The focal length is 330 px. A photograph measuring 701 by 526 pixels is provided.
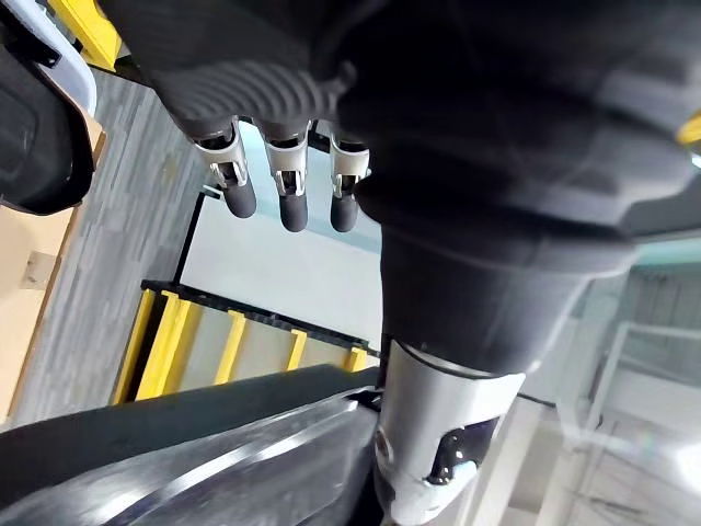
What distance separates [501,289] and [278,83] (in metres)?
0.066

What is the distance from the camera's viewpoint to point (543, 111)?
4.8 cm

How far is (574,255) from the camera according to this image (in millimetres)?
53

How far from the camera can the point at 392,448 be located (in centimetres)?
10.2

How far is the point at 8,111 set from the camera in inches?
10.27

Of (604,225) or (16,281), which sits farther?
(16,281)

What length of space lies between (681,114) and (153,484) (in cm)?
14.6

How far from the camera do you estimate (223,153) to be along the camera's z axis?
0.481 feet

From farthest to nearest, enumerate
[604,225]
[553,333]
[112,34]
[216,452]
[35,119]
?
[112,34] → [35,119] → [216,452] → [553,333] → [604,225]

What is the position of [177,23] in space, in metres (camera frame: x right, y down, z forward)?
(-0.035, -0.049, 0.065)

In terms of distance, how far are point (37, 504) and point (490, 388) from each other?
0.362 ft

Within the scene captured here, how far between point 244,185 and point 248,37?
11.7cm

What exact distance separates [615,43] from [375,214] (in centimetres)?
4.4

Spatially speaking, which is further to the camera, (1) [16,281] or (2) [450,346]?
(1) [16,281]

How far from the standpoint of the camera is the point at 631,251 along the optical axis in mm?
56

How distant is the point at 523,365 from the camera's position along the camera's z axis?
0.073 meters

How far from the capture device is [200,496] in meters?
0.110

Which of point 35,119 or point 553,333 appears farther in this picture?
point 35,119

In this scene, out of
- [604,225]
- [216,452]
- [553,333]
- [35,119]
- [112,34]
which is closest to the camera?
[604,225]

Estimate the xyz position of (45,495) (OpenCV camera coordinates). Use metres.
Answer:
(-0.075, 0.053, 0.079)

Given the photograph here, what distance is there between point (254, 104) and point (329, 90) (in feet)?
0.080

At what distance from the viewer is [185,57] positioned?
2.87 inches

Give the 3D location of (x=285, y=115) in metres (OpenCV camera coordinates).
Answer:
(-0.020, -0.043, 0.089)
